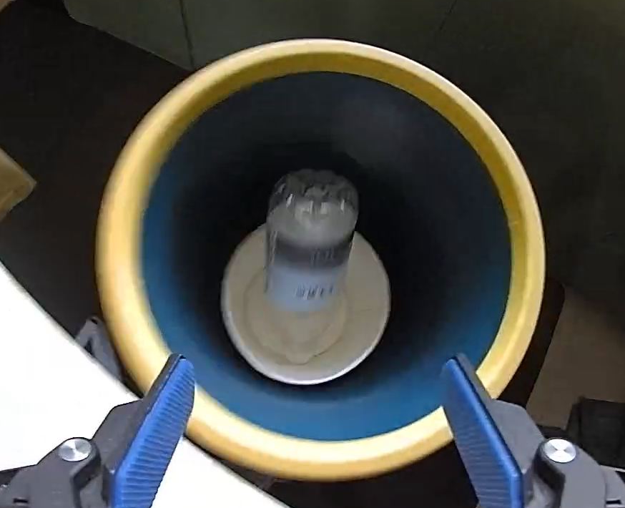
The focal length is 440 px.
Depth reading at point (500, 456)? Reply in plain English.
Around 7.2 cm.

Check if point (365, 3) is closer to camera than point (203, 315).
No.

I need to know: is point (257, 353) over 20 cm from the camera?
Yes.

Need to know the nearer one: point (512, 234) or point (375, 376). Reply in plain English.
point (512, 234)

Give me the depth of point (387, 69). Reply in plain English.
Somewhere near 23.9 cm.

